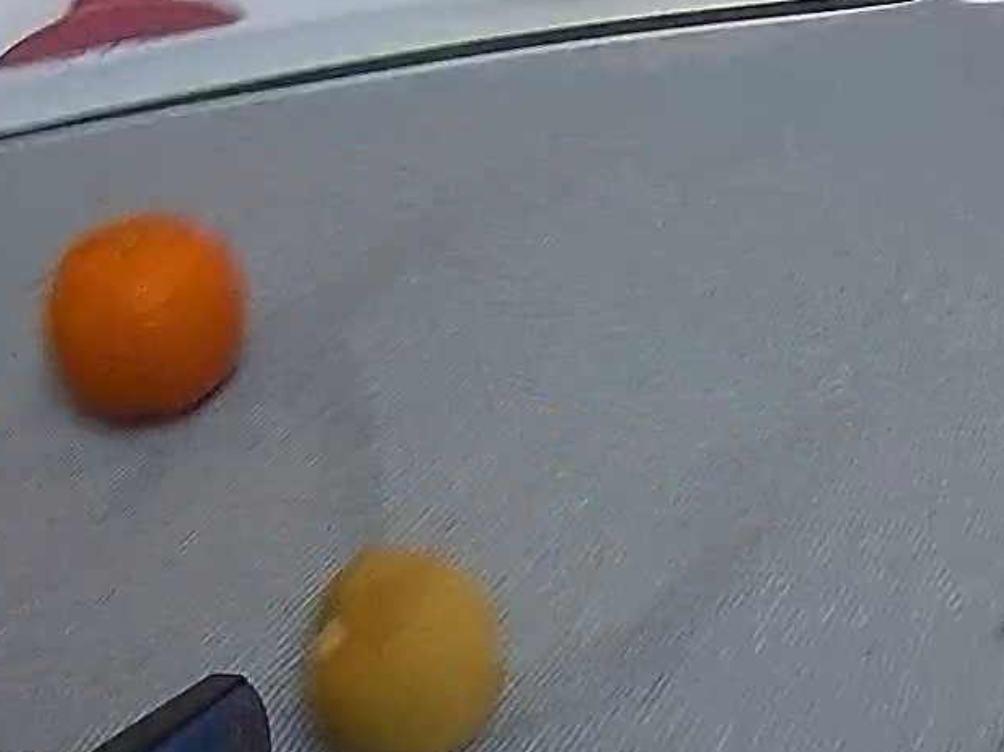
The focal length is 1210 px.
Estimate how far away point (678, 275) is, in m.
0.223
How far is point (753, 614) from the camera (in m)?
0.161
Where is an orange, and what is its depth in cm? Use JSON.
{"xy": [144, 317], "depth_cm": 18.4}
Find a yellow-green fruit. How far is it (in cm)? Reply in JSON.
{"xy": [404, 644], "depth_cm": 13.7}
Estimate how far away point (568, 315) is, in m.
0.213
